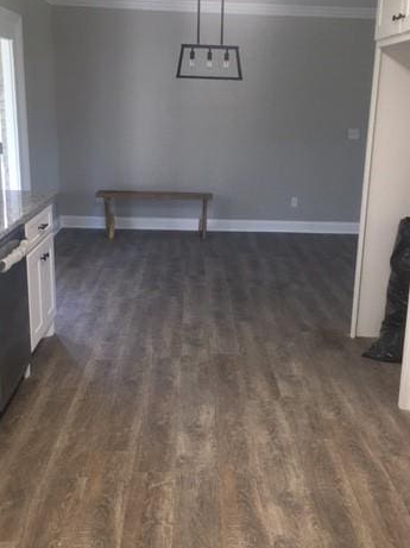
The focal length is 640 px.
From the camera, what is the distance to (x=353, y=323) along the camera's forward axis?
165 inches

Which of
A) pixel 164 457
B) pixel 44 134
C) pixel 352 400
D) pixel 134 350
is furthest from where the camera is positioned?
pixel 44 134

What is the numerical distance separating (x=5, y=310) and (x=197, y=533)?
1351 mm

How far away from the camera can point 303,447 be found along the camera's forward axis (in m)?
2.85

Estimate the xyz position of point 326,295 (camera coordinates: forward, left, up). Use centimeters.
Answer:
(510, -97, -17)

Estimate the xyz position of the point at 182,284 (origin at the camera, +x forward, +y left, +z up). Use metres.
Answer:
(5.30, 0.19, -0.09)

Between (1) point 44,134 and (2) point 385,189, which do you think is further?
(1) point 44,134

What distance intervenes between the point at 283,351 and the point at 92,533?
197 centimetres

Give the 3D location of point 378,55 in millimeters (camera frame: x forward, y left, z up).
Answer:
(3707, -1010, 1272)

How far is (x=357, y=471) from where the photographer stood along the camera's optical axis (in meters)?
2.66

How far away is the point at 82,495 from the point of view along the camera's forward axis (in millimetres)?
2467

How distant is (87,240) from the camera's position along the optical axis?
6.70 m

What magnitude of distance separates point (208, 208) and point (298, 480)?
16.4 feet

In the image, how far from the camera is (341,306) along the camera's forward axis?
4840 millimetres

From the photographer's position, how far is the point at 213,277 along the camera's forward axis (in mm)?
5535

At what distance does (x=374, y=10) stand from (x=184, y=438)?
5361 millimetres

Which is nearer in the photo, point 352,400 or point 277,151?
point 352,400

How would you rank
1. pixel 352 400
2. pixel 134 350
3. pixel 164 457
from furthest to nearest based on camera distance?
pixel 134 350 → pixel 352 400 → pixel 164 457

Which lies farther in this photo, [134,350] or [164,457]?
[134,350]

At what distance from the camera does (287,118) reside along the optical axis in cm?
707

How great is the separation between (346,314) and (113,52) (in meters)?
4.03

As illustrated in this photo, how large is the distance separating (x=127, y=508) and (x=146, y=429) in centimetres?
62

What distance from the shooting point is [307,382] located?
3522 mm
